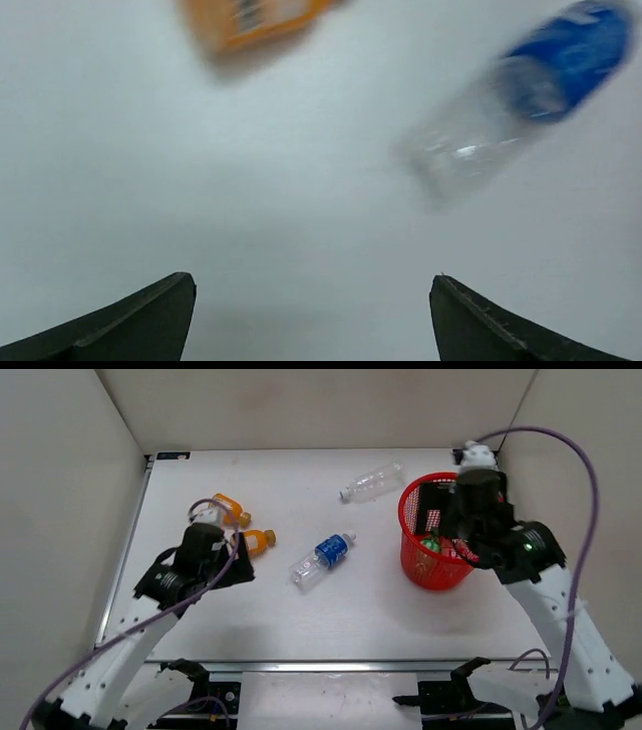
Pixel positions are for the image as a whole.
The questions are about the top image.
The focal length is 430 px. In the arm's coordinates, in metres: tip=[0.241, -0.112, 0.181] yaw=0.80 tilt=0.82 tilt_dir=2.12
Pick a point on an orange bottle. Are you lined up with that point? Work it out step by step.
Orange bottle: pixel (262, 6)
Spot straight below the gripper: (260, 236)
Error right in the picture ≈ -0.003 m
Error up in the picture ≈ 0.135 m
Picture right, in the arm's axes = (cos(yaw), sin(yaw)) = (cos(0.80), sin(0.80)) = (0.697, 0.717)
Picture up, in the arm's axes = (-sin(yaw), cos(yaw)) = (-0.717, 0.697)
Move = error right × picture right + error up × picture up = -0.003 × (0.697, 0.717) + 0.135 × (-0.717, 0.697) = (-0.099, 0.092) m
Target = tip + move = (0.241, -0.112) + (-0.099, 0.092) = (0.142, -0.020) m
Distance to move = √((-0.099)² + 0.092²) = 0.135 m
Lined up (within 0.02 m)? 0.135 ≥ 0.02, so no
